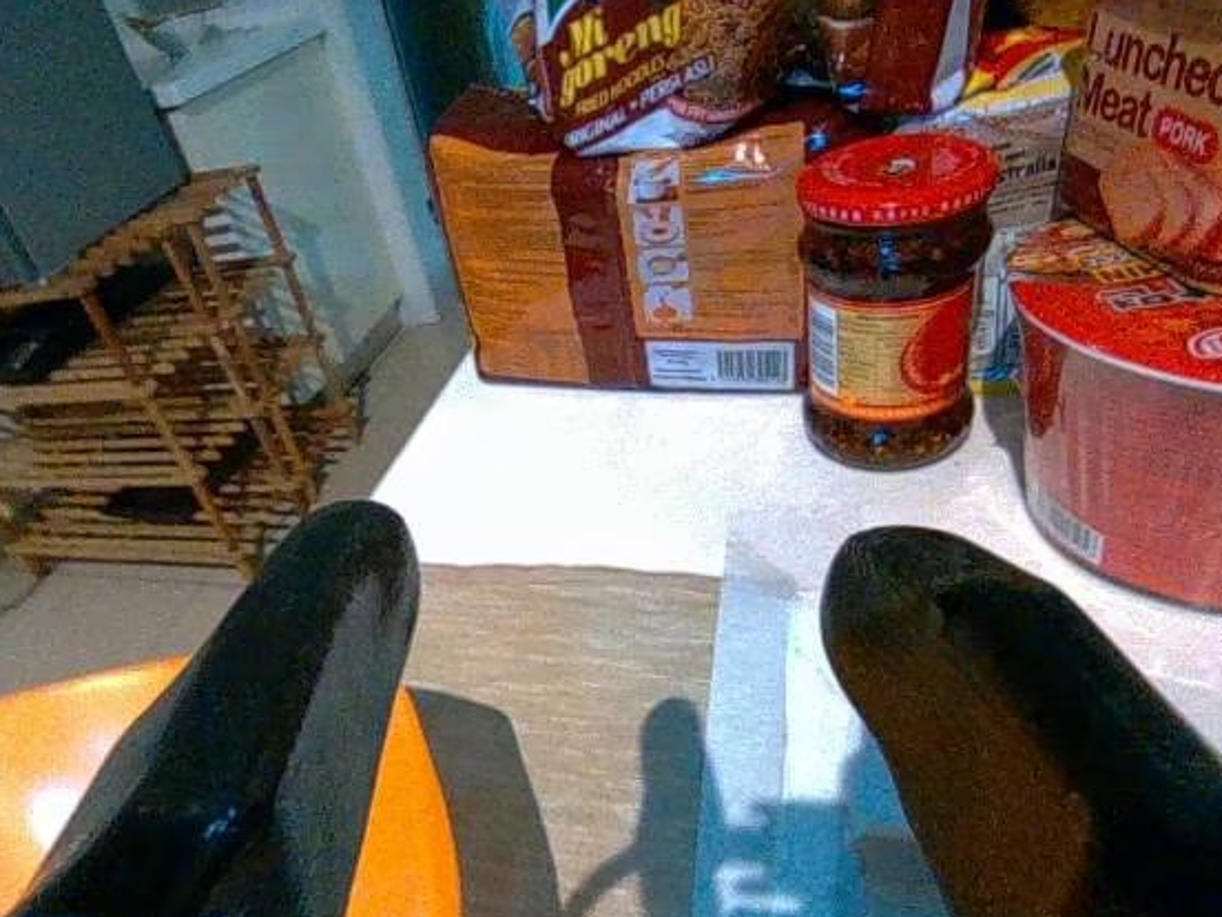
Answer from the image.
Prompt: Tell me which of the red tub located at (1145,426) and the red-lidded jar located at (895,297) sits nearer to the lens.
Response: The red tub

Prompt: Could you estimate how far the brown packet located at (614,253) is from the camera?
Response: 357 millimetres

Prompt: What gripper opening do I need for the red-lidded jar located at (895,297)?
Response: 52 millimetres

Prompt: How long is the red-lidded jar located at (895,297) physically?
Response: 111 millimetres

